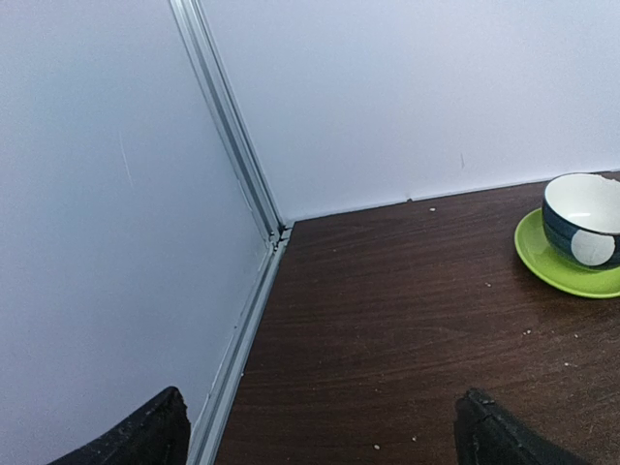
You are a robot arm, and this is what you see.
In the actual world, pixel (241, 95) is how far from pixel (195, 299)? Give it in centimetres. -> Around 29.6cm.
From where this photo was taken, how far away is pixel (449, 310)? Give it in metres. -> Roughly 0.275m from the viewpoint.
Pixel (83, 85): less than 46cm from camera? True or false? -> true
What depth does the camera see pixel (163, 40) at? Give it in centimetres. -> Somewhere near 31.4cm.
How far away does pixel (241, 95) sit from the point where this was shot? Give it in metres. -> The camera is 0.434m from pixel (241, 95).
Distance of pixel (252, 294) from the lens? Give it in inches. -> The camera is 16.0in from pixel (252, 294).
